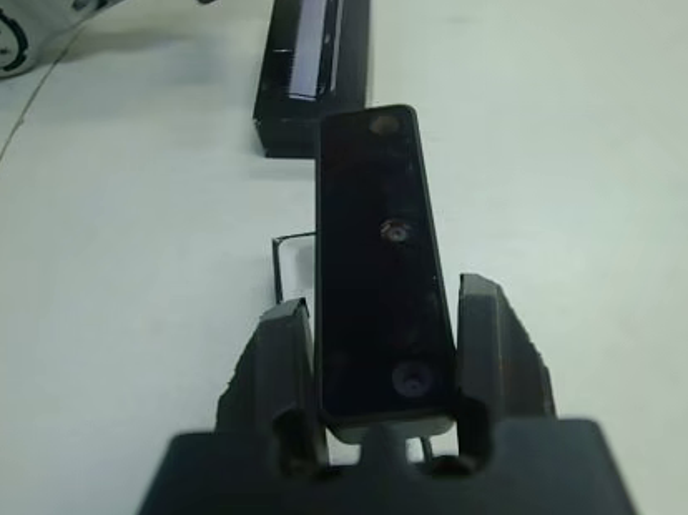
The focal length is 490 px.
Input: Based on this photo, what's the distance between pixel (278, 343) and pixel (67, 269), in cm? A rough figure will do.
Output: Roughly 19 centimeters.
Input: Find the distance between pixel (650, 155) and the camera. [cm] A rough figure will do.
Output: About 26 centimeters from the camera.
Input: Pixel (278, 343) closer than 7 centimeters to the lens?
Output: no
